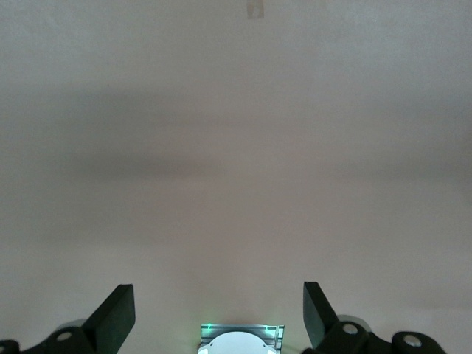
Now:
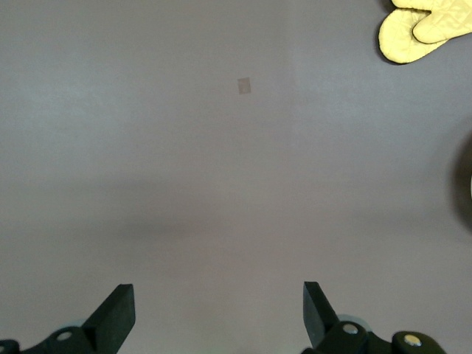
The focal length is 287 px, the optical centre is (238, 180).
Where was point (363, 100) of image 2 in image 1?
[414, 39]
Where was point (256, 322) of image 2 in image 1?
[250, 288]
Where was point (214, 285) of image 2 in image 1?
[206, 252]
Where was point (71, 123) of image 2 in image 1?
[12, 48]
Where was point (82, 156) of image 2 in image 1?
[36, 97]
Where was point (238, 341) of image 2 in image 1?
[230, 305]
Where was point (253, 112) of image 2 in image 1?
[265, 47]
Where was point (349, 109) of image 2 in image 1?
[393, 50]
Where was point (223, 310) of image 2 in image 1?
[216, 276]
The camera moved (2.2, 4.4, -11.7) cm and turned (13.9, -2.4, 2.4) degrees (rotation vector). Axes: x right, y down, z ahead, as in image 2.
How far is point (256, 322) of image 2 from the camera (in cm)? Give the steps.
Match in image 1: (250, 288)
Lens distortion: small
Corrected for the turn = (250, 288) rotated by (-13.9, 2.4, -2.4) degrees = (271, 377)
Disparity in y = 377 - 322 = 55 px
Pixels from centre = 377 - 180 = 197 px
Depth = (focal length * move down - pixels from centre * move ahead) / disparity = (287 * 4.4 - 197 * (-11.7)) / 55 = (1262.8 - (-2304.9)) / 55 = 3567.7 / 55 = 64.9 cm
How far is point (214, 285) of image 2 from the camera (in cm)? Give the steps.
Match in image 1: (206, 252)
Lens distortion: small
Corrected for the turn = (206, 252) rotated by (-13.9, 2.4, -2.4) degrees = (221, 333)
Disparity in y = 333 - 285 = 48 px
Pixels from centre = 333 - 180 = 153 px
Depth = (focal length * move down - pixels from centre * move ahead) / disparity = (287 * 4.4 - 153 * (-11.7)) / 48 = (1262.8 - (-1790.1)) / 48 = 3052.9 / 48 = 63.6 cm
